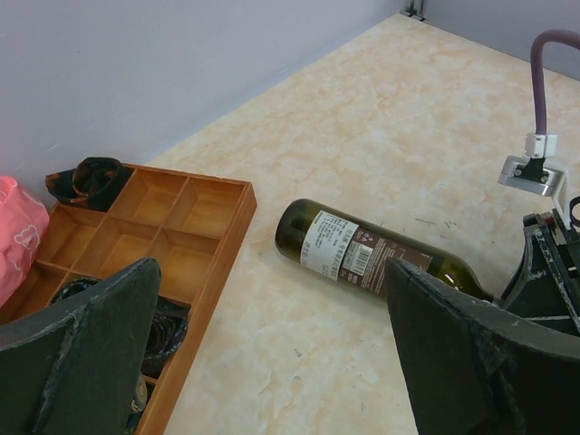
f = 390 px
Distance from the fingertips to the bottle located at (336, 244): 26.1 centimeters.
